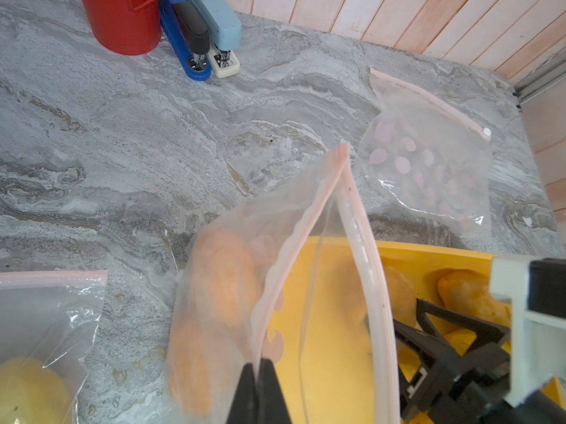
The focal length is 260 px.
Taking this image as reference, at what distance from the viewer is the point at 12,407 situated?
17.1 cm

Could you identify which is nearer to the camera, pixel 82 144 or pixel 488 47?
pixel 82 144

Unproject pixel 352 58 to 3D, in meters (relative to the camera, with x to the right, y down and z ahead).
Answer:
(0.116, -0.248, 0.482)

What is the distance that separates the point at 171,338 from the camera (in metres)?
0.26

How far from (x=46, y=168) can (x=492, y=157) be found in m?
0.67

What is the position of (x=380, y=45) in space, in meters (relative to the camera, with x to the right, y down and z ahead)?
(0.175, -0.285, 0.518)

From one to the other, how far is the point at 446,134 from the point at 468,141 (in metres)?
0.05

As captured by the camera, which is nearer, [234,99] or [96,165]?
[96,165]

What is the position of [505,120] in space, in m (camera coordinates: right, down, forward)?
(0.432, -0.167, 0.572)

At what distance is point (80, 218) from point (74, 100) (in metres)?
0.14

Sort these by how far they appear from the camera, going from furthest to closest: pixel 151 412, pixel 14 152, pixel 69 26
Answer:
pixel 69 26 → pixel 14 152 → pixel 151 412

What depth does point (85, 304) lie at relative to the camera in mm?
249

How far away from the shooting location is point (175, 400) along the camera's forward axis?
0.785 feet

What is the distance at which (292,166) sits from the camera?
37.7cm

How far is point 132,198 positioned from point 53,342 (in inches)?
6.09

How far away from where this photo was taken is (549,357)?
0.563ft

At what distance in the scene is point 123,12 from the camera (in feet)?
0.97

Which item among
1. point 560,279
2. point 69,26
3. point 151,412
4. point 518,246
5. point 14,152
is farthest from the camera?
point 518,246

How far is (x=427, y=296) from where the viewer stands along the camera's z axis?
38.5 centimetres

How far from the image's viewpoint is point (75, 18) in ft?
1.10

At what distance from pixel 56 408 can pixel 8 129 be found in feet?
0.92

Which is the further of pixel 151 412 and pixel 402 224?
pixel 402 224

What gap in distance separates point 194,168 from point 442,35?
1.658 ft
